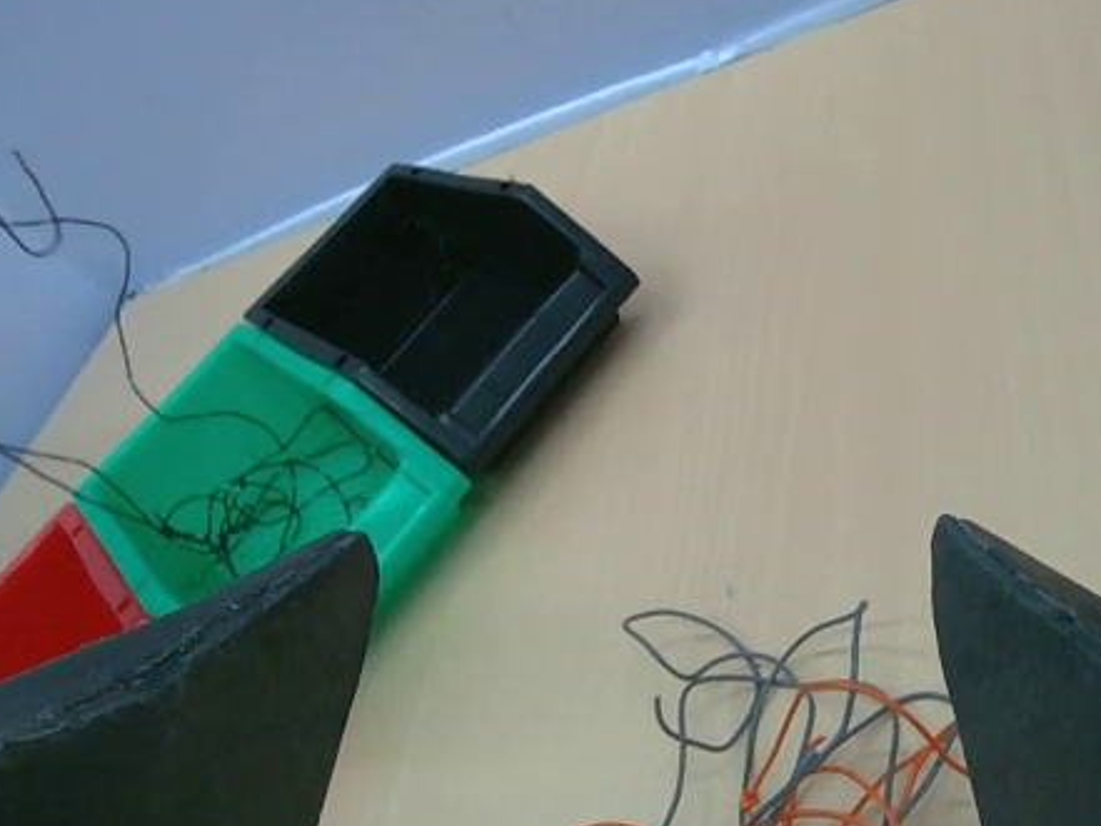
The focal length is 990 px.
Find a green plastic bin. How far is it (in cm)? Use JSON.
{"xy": [265, 457], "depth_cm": 52.6}
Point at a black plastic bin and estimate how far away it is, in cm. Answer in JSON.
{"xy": [455, 290], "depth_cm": 57.9}
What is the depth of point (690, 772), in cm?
31.9
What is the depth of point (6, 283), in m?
0.829
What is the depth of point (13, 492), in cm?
73.4
